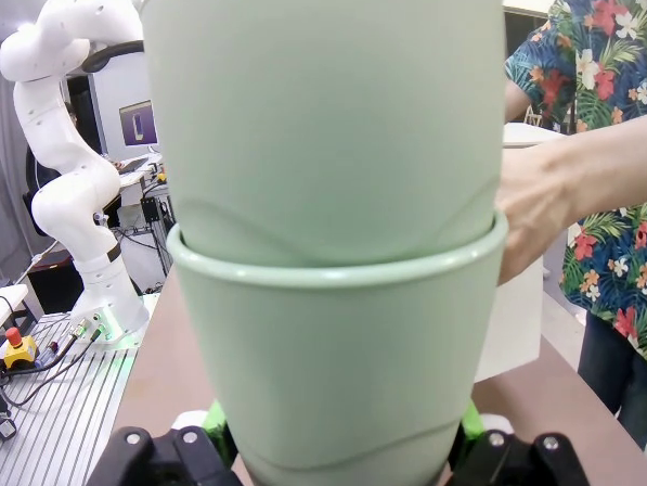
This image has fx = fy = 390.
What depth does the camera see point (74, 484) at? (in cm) About 45.8 centimeters
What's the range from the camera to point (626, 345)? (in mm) About 566 millimeters
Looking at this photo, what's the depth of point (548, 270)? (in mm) About 2297 millimeters
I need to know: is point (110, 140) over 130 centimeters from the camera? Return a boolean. True
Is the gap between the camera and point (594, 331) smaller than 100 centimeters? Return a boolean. True
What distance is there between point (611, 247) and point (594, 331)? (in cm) About 22.0 centimeters
